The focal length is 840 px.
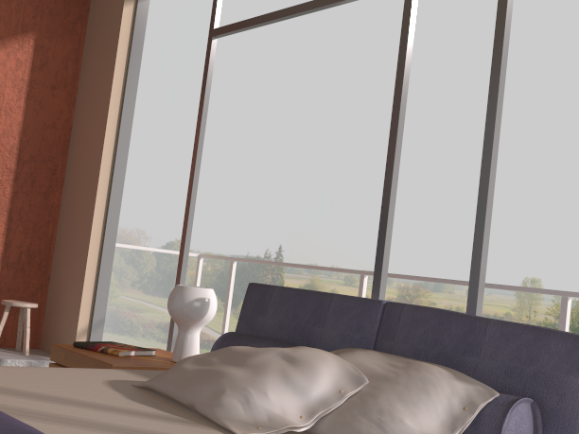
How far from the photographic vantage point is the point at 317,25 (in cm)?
2300

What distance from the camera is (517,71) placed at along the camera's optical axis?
22746 millimetres

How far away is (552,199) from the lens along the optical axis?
22462mm

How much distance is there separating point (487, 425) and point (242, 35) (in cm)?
2157

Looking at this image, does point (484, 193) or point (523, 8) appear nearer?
point (484, 193)

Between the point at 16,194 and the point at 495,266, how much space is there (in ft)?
59.4

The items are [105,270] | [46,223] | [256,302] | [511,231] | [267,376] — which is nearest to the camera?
[267,376]

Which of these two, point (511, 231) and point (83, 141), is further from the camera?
point (511, 231)

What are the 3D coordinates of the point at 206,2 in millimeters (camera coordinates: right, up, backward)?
(-2283, 5934, -23126)

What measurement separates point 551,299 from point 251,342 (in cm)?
2044

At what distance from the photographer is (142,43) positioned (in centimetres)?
584

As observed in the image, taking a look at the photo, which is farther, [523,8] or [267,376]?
[523,8]

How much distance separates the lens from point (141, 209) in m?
22.7

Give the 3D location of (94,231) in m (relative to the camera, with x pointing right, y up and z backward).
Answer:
(-1.31, -0.09, -5.68)

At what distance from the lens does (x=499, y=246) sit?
2242cm

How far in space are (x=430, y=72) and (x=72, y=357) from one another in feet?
66.3

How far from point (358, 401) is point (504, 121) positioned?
21.3m

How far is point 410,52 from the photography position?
366 cm

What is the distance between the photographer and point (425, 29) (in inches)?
902

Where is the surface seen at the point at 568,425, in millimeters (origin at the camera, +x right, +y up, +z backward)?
(759, -567, -2280)

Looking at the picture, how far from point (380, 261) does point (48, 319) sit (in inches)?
128

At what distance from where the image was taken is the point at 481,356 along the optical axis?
2.56m

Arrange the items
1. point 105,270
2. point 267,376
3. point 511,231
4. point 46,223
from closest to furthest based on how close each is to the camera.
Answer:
point 267,376 < point 105,270 < point 46,223 < point 511,231
